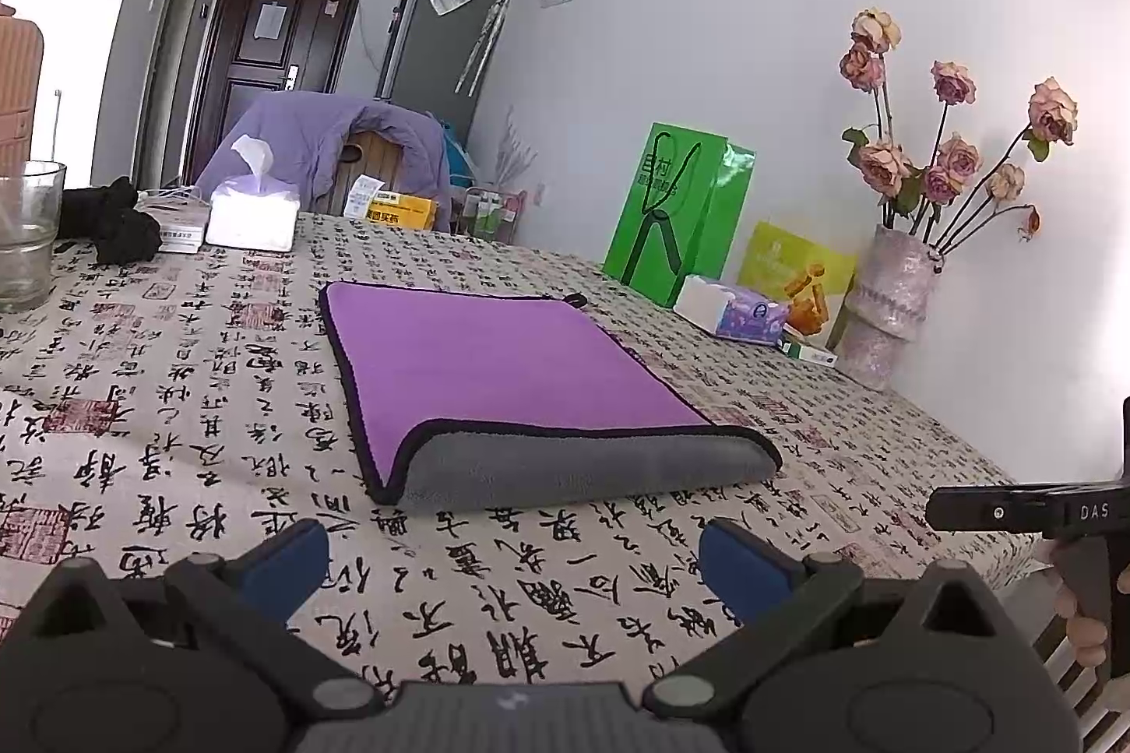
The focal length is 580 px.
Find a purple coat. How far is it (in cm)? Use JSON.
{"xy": [308, 127], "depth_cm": 112.1}
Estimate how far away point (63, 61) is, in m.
1.826
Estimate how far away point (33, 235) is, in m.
0.320
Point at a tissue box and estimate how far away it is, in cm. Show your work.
Position in the image: (723, 310)
Endpoints: (723, 337), (737, 285)
Size in the image = √((737 - 723)² + (337 - 285)²) = 54 px
Actual size ≈ 7.3 cm
Depth = focal length · actual size / size in the image = 580 · 7.3 / 54 = 78.4 cm
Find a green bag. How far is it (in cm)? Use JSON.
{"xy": [680, 215], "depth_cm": 83.5}
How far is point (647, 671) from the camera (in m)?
0.216
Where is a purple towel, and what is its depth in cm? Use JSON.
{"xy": [433, 366], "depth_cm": 43.4}
